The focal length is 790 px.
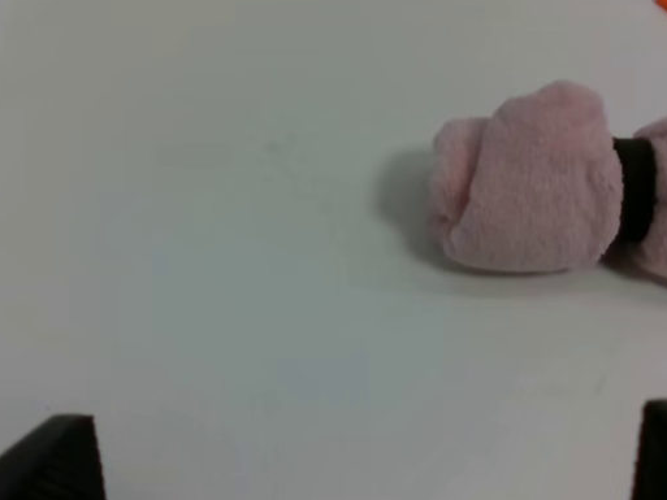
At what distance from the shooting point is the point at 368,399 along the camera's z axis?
1.357 feet

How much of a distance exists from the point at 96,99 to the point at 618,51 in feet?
1.29

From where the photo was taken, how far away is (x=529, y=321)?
45.0cm

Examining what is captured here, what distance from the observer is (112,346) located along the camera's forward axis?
428mm

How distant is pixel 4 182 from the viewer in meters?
0.50

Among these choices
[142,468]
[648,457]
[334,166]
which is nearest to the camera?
[648,457]

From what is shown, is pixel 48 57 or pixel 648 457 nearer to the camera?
pixel 648 457

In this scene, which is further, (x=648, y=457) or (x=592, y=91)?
(x=592, y=91)

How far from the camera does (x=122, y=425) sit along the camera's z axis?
0.40m

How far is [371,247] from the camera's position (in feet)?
1.58

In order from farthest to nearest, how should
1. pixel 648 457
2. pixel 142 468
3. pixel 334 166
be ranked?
pixel 334 166
pixel 142 468
pixel 648 457

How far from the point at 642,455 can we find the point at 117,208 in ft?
1.37

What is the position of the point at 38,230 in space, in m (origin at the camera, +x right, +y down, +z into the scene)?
(-0.179, -0.012, 0.479)

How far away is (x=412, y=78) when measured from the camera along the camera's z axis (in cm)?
58.7

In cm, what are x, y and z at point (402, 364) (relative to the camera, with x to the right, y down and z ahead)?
(3.7, 6.2, 42.8)

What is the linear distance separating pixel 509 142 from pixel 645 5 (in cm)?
31.9

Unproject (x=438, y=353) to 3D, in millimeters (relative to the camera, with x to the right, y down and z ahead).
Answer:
(58, 57, 434)

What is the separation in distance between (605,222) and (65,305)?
0.987 feet

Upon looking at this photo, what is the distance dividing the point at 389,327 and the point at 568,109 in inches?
5.96

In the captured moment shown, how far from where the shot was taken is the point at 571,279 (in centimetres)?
47.1

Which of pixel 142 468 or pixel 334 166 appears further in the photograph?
pixel 334 166

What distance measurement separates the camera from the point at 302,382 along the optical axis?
41.8 cm

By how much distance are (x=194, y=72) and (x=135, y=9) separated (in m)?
0.09
